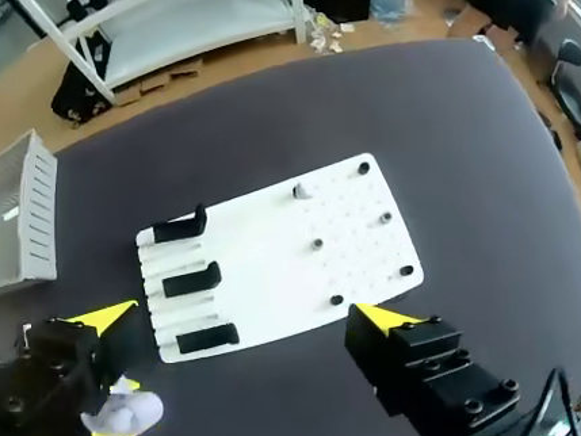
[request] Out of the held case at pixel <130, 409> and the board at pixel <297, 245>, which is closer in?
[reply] held case
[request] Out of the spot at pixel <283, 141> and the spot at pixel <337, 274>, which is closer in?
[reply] spot at pixel <337, 274>
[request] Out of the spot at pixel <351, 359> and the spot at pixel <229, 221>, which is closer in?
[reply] spot at pixel <351, 359>
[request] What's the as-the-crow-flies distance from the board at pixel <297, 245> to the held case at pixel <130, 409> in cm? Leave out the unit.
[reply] 22
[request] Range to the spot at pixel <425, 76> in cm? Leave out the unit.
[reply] 37
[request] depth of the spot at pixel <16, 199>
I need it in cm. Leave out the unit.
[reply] 35
